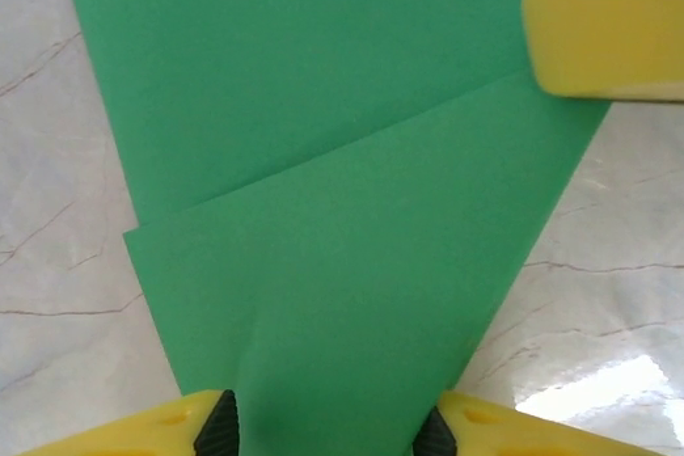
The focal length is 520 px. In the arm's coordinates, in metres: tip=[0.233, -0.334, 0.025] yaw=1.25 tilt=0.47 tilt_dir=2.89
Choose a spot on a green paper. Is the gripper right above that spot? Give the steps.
Green paper: pixel (334, 290)
Going straight down, the gripper lands at: (325, 410)
Error right in the image ≈ 0.003 m
Error up in the image ≈ 0.023 m
Image right, in the arm's axes = (cos(yaw), sin(yaw)) = (cos(1.25), sin(1.25)) = (0.315, 0.949)
Image up, in the arm's axes = (-sin(yaw), cos(yaw)) = (-0.949, 0.315)
Move = error right · image right + error up · image up = 0.003 · (0.315, 0.949) + 0.023 · (-0.949, 0.315) = (-0.021, 0.010) m
Target = tip + move = (0.233, -0.334) + (-0.021, 0.010) = (0.212, -0.324) m
Length of the move = √((-0.021)² + 0.010²) = 0.023 m
Lined up (within 0.02 m)? 0.023 ≥ 0.02, so no
